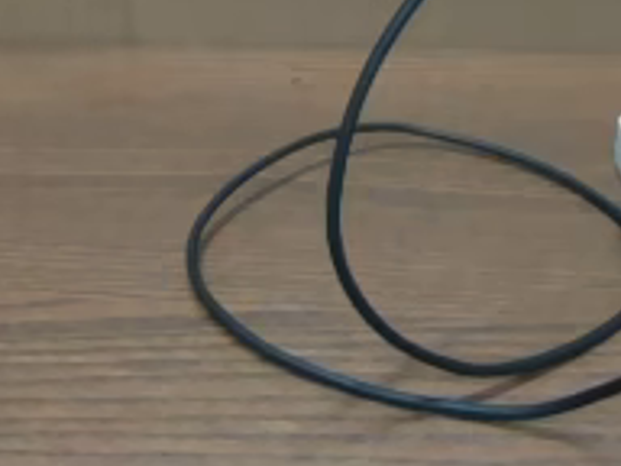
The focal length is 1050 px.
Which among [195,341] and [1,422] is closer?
[1,422]

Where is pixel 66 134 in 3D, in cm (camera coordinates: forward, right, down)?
(53.7, -12.7, -5.1)

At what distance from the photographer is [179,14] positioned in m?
0.62

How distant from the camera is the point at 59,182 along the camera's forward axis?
0.49 m

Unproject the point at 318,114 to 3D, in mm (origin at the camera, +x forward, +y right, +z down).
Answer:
(548, 4, -62)

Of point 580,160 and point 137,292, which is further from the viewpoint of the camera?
point 580,160

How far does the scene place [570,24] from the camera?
0.60 meters

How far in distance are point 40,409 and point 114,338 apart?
43 millimetres

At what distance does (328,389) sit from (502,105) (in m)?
0.23

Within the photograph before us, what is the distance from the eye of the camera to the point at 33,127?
21.43 inches

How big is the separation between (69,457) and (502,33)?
1.223 ft

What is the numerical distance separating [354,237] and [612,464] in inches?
5.91

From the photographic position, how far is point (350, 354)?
391 millimetres

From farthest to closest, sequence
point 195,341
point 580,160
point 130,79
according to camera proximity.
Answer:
point 130,79, point 580,160, point 195,341

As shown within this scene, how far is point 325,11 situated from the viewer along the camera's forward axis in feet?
2.01

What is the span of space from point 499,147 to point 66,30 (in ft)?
0.94

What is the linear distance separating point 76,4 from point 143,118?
122mm

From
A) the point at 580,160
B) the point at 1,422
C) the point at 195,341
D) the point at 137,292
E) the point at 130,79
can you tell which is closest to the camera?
the point at 1,422

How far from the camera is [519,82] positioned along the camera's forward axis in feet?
1.88

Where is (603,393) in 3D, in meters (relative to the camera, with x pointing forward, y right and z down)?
(0.365, 0.097, 0.052)

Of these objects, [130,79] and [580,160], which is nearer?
[580,160]

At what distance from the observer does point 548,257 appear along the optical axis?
1.433 feet

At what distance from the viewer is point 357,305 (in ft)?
1.20
